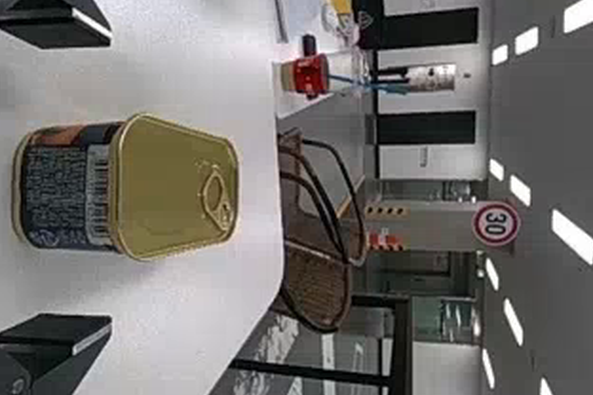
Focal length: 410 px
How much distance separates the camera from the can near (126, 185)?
About 14.9 centimetres.
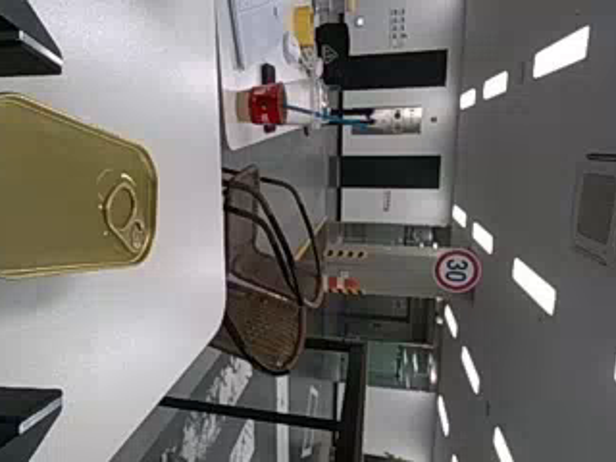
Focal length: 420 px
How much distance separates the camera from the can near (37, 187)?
About 13.9 centimetres.
